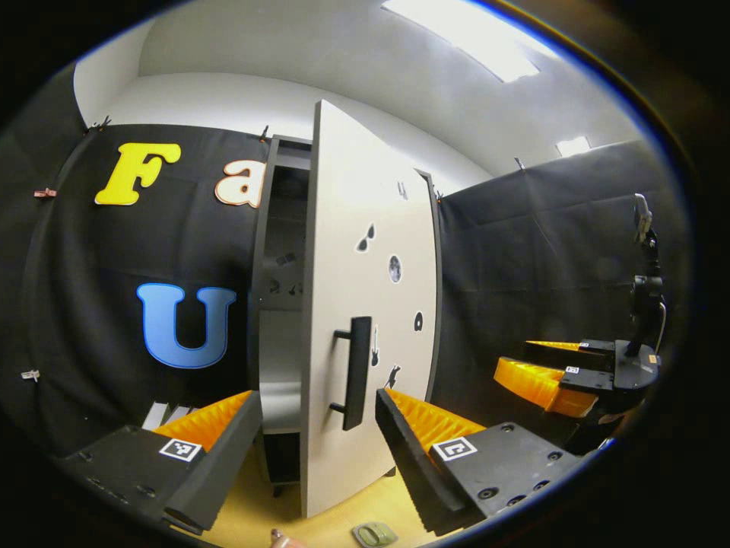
Question: Say which is more distant from the camera: the spot at pixel 237,333 or the spot at pixel 375,103.
Answer: the spot at pixel 375,103

Question: Which is farther away in this picture, the spot at pixel 225,170 or the spot at pixel 182,275?
Answer: the spot at pixel 225,170

Question: Checking: how far is the spot at pixel 181,389 from the spot at pixel 193,153 in mm? No need to be exact.
Answer: around 965 mm

Question: How much deeper does the spot at pixel 193,153 sit in the image than the spot at pixel 181,389 in mm? No need to be exact.
Answer: around 109 mm

